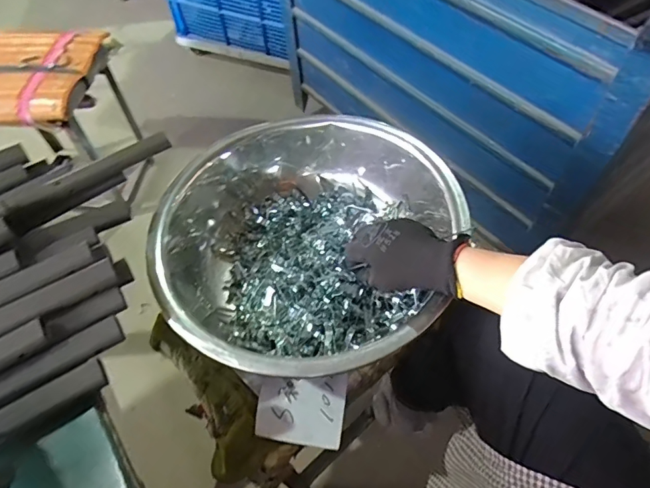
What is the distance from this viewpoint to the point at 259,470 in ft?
1.71

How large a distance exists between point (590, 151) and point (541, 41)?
0.20 metres

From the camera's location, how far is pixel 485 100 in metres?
0.92

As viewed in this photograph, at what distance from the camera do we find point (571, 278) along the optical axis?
0.37 meters

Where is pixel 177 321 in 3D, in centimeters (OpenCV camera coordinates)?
(-16.1, 8.4, 49.3)

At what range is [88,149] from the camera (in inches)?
49.09

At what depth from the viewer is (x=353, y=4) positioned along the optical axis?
1083 mm

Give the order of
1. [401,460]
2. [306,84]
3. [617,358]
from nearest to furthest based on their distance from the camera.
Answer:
[617,358], [401,460], [306,84]

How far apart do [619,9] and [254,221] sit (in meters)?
1.12

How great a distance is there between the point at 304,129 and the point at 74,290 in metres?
0.38

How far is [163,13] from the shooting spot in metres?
2.36

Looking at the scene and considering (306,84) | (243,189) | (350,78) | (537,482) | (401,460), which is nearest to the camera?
(537,482)

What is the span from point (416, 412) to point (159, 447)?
28.30 inches

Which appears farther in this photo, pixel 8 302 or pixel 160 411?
pixel 160 411

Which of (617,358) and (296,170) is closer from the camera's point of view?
(617,358)

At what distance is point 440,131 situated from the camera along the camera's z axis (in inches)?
43.18

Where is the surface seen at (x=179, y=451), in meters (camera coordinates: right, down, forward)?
(-0.373, 0.532, 1.164)

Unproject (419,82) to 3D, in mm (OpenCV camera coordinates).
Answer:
(222, -378, 1062)

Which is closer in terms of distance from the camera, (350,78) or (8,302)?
(8,302)

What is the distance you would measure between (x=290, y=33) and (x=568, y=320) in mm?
1301

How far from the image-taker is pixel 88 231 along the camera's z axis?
20.02 inches

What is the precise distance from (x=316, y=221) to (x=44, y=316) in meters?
0.36

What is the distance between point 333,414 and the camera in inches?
20.59
